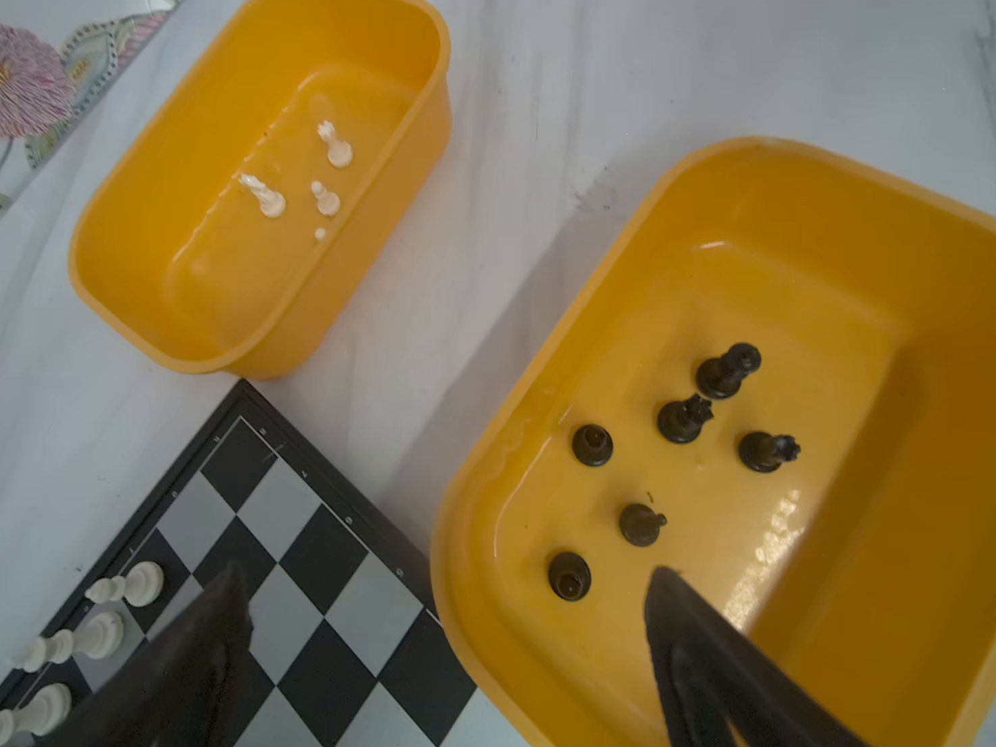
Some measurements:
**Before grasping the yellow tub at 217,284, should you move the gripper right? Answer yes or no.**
no

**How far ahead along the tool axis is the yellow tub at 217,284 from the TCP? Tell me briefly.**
240 mm or so.

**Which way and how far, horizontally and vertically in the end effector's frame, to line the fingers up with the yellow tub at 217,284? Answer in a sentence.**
Go 157 mm left and 25 mm down.

